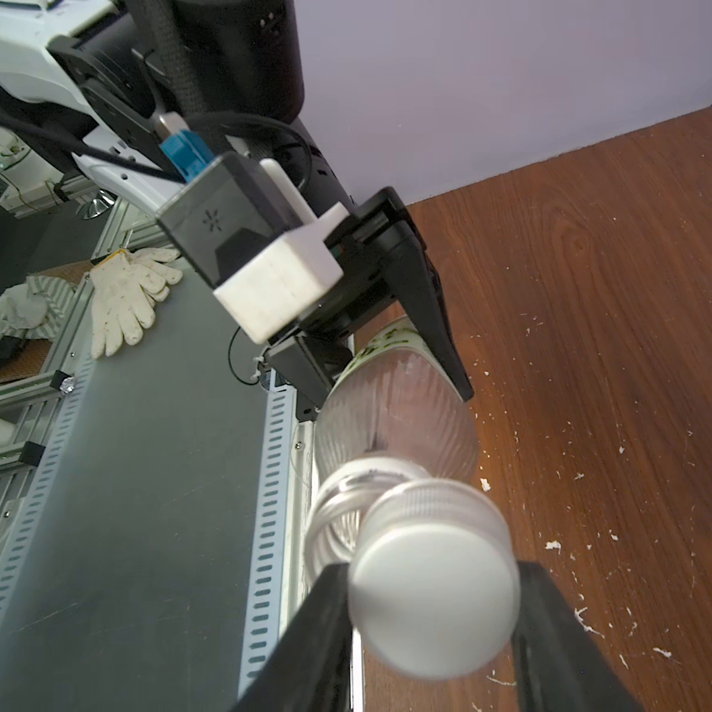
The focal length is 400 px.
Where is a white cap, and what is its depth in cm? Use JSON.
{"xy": [433, 569], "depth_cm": 8.0}
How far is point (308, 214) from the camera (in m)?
0.14
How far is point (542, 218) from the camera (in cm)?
59.7
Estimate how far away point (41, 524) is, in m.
0.54
